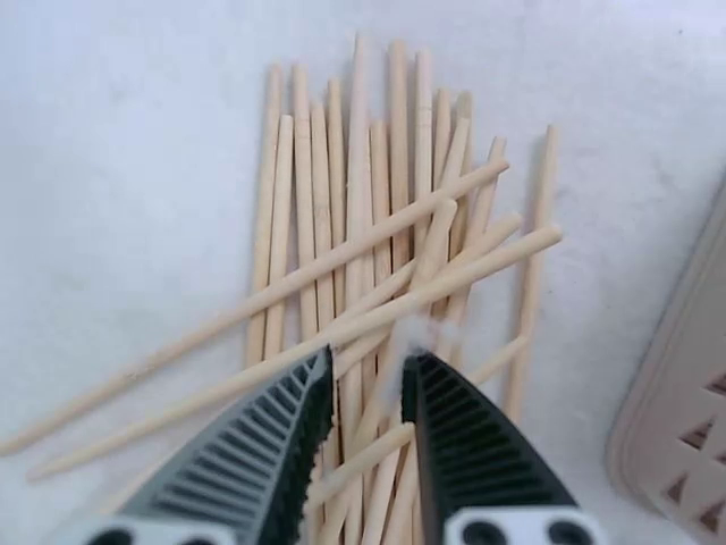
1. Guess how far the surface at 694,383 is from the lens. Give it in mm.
146
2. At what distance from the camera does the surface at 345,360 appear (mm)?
162
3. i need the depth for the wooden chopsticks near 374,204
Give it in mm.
166
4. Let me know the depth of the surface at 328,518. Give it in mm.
162
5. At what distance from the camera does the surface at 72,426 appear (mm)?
176
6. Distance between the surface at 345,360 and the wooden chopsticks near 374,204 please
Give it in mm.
51
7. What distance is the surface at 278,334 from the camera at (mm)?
168
